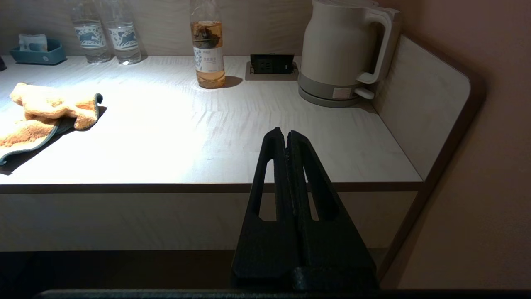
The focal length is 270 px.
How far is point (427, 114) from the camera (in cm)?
38.4
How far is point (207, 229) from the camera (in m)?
0.435
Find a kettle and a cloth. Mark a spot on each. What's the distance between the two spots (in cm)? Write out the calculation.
Kettle: pixel (340, 34), depth ≈ 47.4 cm
Cloth: pixel (50, 105), depth ≈ 44.9 cm
Offset in the image plane ≈ 51.0 cm
Depth offset = 47.4 - 44.9 = 2.5 cm
Total distance = sqrt(offset in the image plane^2 + depth offset^2) = sqrt(51.0^2 + 2.5^2) = 51.1 cm
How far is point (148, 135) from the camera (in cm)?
46.5
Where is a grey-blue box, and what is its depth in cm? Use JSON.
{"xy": [50, 57], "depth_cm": 70.5}
